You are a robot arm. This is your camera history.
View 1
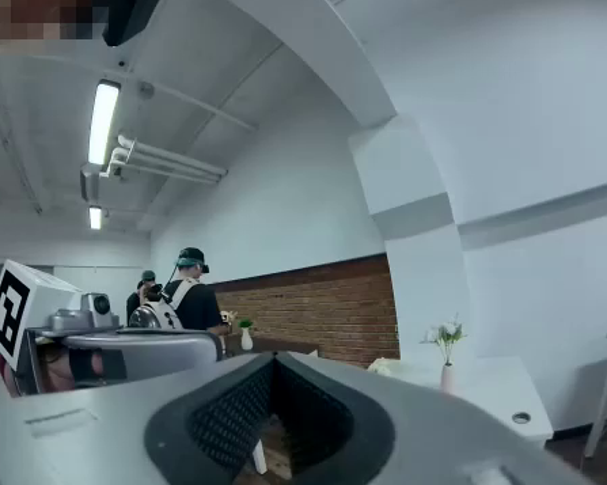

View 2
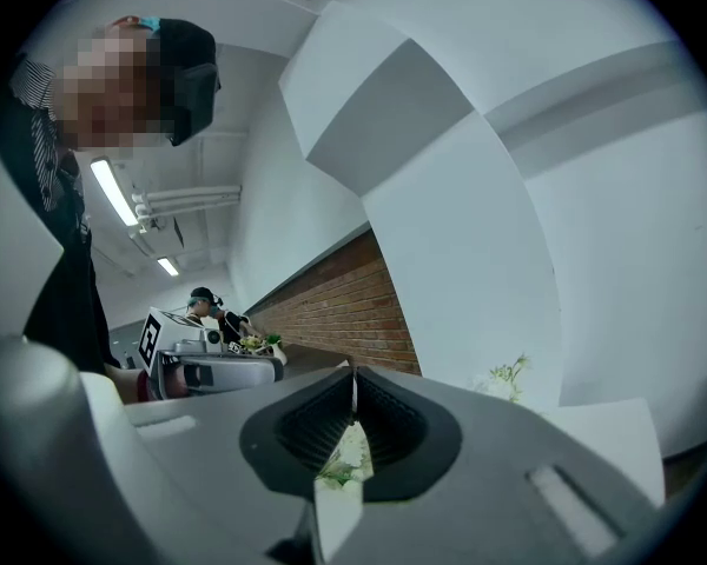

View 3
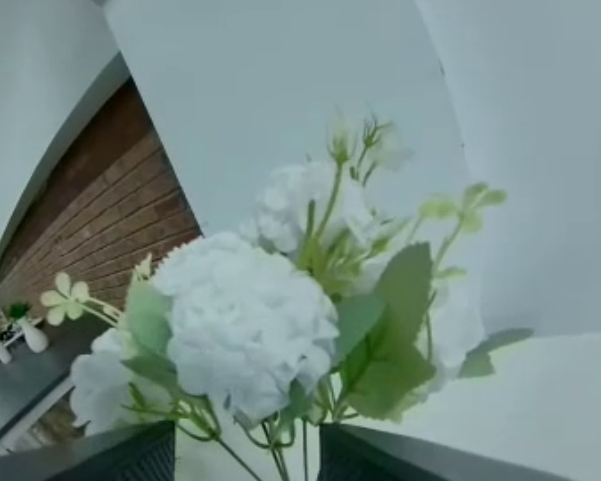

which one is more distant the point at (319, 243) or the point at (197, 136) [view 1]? the point at (197, 136)
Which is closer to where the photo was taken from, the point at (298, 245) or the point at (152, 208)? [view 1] the point at (298, 245)
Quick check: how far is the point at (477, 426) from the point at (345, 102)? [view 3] 0.40 metres
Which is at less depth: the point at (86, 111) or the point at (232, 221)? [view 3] the point at (232, 221)
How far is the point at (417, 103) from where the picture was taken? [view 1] 1.11 metres
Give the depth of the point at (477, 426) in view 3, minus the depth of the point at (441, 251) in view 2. -0.15 metres
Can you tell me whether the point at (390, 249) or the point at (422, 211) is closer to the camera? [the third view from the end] the point at (422, 211)
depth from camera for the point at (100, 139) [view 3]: 0.68 metres
